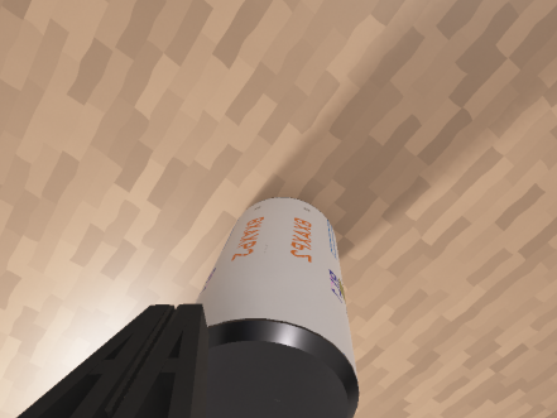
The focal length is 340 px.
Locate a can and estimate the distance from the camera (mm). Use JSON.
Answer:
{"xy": [277, 339], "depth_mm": 96}

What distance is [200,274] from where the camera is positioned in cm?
23.3

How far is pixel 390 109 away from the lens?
0.19 m

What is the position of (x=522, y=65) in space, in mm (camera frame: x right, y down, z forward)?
(128, -75, 172)

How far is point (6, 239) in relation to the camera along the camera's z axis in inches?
9.27

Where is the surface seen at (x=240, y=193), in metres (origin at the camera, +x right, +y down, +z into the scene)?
(-0.022, -0.008, 0.211)

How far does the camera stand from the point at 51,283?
245 millimetres

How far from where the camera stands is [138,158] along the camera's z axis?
0.687 ft

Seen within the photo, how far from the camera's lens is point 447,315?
0.750ft

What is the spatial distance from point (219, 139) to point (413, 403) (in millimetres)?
256

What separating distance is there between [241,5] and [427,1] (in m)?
0.09

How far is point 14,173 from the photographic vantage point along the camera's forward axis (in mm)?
219

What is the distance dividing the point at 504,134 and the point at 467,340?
151 mm

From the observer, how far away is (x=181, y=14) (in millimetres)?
182
